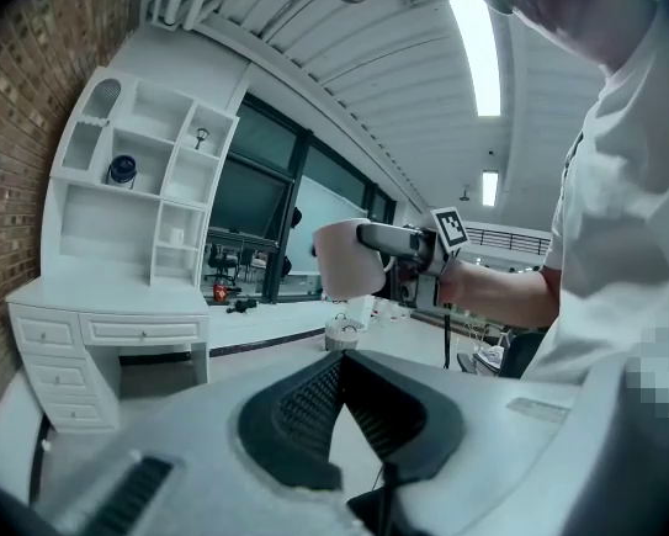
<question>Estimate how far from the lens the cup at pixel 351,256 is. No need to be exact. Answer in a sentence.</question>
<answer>The distance from the camera to the cup at pixel 351,256 is 0.2 meters.</answer>
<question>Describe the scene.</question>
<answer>A person in a white shirt stands at the right of a bright indoor room, holding a device that grips a pale pink cup. A white desk with shelves stands by a brick wall on the left, with large dark-framed windows behind. Black gripper jaws are visible in the foreground.</answer>
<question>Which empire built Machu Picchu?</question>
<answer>The Inca Empire.</answer>
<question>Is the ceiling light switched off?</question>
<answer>No, it's lit.</answer>
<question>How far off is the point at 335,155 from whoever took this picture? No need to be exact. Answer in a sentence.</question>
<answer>In camera coordinates, the point at 335,155 has a depth of 2.5 meters.</answer>
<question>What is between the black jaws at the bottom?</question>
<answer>Nothing, they look empty.</answer>
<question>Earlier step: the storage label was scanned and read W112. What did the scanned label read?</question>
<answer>The scanned label read W112.</answer>
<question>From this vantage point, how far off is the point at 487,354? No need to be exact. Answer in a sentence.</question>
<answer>The camera depth at the point at 487,354 is 1.4 meters.</answer>
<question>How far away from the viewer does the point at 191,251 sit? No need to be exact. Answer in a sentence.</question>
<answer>The camera is separated from the point at 191,251 by 1.2 meters.</answer>
